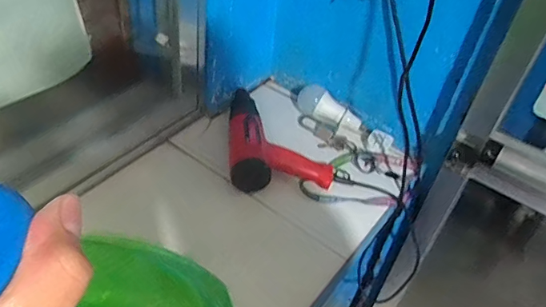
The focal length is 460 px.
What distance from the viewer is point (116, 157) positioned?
87.3cm

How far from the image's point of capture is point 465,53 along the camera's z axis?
758 millimetres

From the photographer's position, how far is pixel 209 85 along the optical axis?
923mm

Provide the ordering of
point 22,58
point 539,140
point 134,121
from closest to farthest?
point 22,58, point 539,140, point 134,121

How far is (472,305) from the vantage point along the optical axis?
5.402 feet

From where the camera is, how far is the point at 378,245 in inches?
43.30

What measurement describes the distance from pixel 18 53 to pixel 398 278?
2.711 ft

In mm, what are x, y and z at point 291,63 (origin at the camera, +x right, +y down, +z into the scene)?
(41, -198, 1017)

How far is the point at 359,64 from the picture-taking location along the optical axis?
920 mm

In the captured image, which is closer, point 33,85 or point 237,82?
point 33,85

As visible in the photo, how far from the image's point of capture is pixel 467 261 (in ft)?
5.65

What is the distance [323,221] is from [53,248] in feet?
2.29

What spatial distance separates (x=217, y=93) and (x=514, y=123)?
544 millimetres

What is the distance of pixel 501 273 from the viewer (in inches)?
63.98

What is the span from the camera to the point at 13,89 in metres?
0.59

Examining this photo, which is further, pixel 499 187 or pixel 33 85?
pixel 499 187

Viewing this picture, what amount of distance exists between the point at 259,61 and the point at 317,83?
0.446 feet

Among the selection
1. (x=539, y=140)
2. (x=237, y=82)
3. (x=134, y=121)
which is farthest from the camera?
(x=237, y=82)

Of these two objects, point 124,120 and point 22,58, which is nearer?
point 22,58

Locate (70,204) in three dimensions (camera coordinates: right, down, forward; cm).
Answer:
(-6.5, 1.6, 14.9)

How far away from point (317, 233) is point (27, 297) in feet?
2.23

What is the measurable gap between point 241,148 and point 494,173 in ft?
1.37

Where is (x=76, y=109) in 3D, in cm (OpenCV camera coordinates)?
(-39.8, -9.0, 93.9)
